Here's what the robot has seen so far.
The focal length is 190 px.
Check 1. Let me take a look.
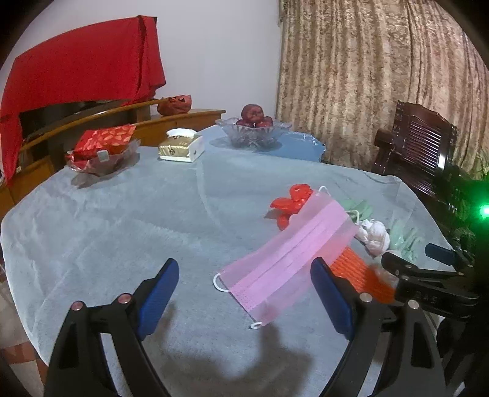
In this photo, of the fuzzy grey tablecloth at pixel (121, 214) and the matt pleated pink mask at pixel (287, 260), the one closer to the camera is the matt pleated pink mask.
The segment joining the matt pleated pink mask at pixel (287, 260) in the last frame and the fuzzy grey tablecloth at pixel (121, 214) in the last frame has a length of 11 in.
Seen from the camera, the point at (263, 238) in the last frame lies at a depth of 10 in.
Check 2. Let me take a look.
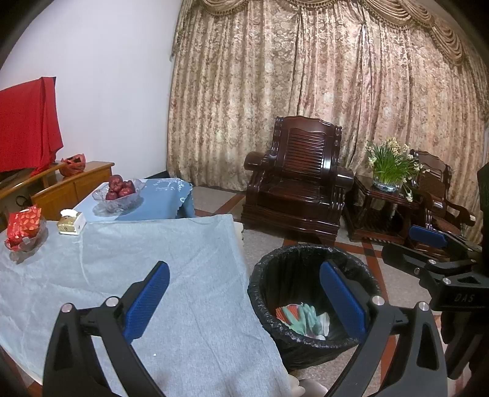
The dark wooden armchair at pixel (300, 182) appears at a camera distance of 67 in.
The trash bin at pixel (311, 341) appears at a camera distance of 10 in.
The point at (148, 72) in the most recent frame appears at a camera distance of 65 in.
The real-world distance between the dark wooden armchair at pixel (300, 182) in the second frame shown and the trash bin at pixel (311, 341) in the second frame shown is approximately 62 in.
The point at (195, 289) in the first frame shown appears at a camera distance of 7 in.
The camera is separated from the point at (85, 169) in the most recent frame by 43 in.
